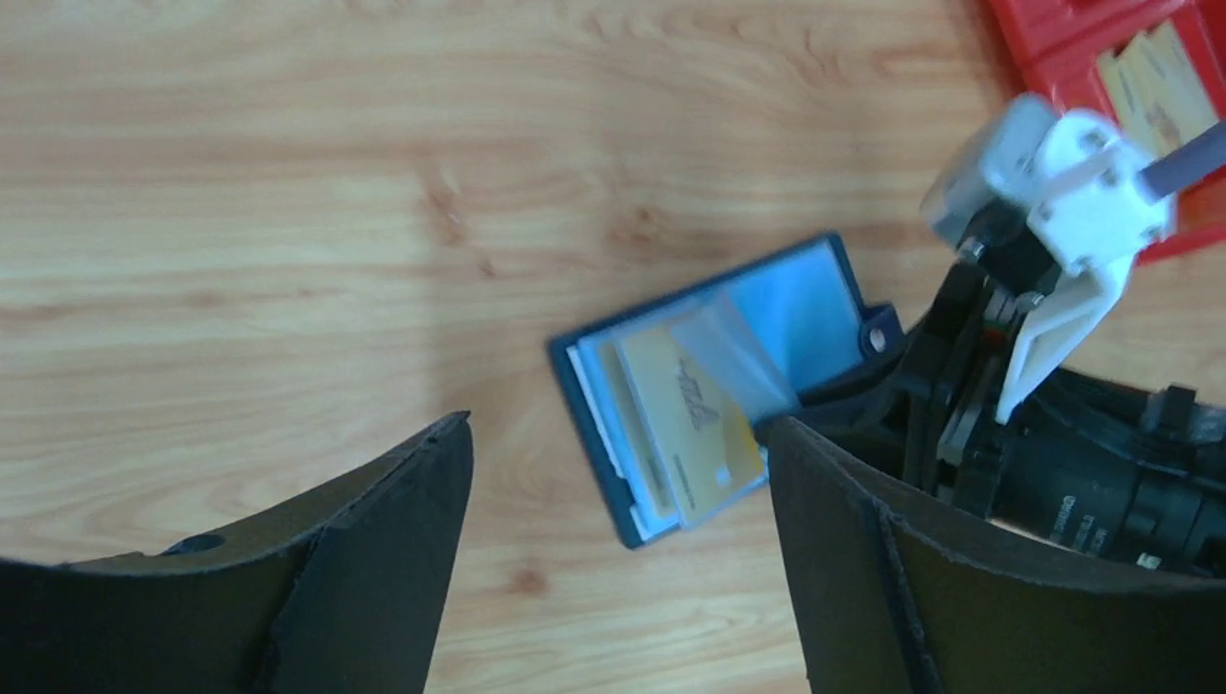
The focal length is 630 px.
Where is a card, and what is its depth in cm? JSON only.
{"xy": [696, 422], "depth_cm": 28.7}
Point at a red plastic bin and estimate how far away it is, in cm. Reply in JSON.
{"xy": [1057, 32], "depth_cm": 30.7}
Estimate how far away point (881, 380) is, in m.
0.244
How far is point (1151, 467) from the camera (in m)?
0.176
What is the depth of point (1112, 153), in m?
0.143
